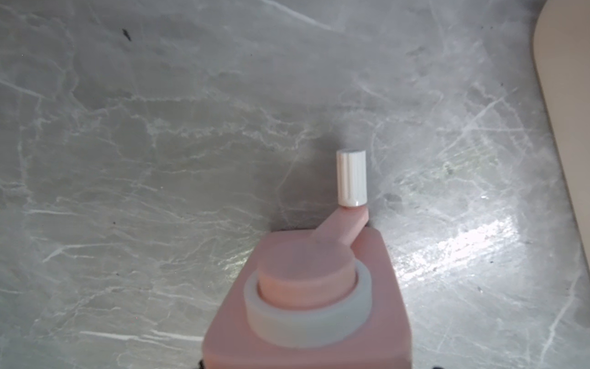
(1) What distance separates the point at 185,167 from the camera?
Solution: roughly 14.5cm
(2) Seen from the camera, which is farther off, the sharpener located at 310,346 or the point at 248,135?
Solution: the point at 248,135
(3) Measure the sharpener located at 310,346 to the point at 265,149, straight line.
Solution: roughly 8.6cm
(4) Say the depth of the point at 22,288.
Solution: roughly 17.4cm
